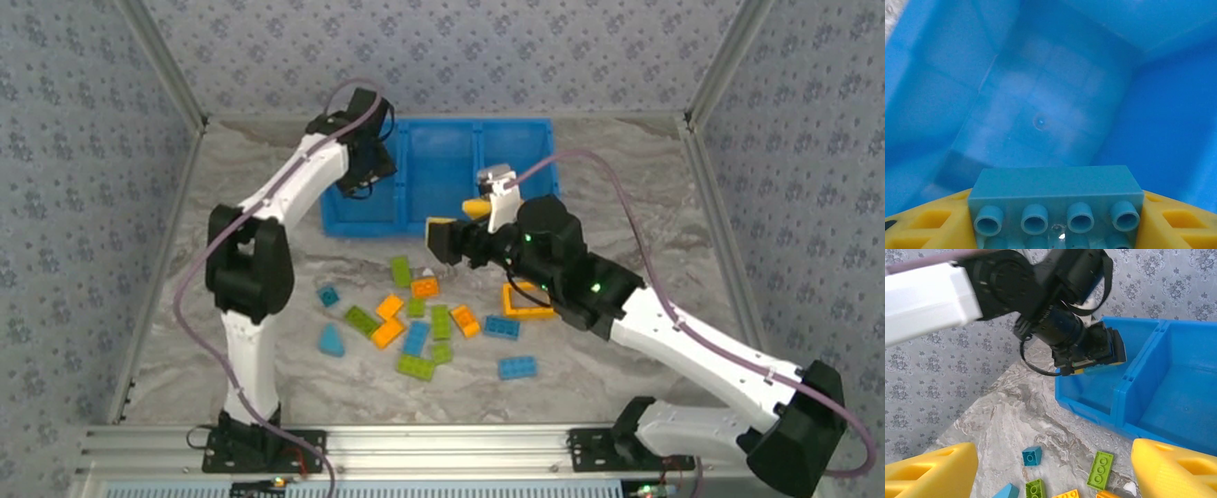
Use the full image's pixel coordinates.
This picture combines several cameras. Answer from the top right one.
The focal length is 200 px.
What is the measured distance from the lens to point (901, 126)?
86 millimetres

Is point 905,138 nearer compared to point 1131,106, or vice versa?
point 905,138

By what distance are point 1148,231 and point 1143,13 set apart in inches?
6.18

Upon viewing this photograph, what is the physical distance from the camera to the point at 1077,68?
19.5 centimetres

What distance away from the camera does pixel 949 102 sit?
0.418 feet

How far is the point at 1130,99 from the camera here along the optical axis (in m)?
0.193

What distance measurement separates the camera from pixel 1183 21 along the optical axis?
0.477ft

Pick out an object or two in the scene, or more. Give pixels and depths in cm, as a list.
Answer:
- teal studded brick (1056,200): 6.8 cm

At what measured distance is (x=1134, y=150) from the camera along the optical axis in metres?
0.151

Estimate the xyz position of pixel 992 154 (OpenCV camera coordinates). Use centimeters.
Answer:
(-5.6, 2.7, 18.7)

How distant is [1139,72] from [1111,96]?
1.42 inches

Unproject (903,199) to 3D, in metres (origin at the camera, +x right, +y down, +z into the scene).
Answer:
(-0.096, 0.048, 0.129)

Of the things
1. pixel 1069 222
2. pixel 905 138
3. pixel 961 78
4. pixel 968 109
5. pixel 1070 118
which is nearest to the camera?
pixel 1069 222

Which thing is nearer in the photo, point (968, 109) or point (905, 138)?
point (905, 138)

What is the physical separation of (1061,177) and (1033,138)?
118 mm

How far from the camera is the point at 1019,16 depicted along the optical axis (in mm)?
183

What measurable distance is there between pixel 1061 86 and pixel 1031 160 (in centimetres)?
7.6

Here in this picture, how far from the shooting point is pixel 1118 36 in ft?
0.649
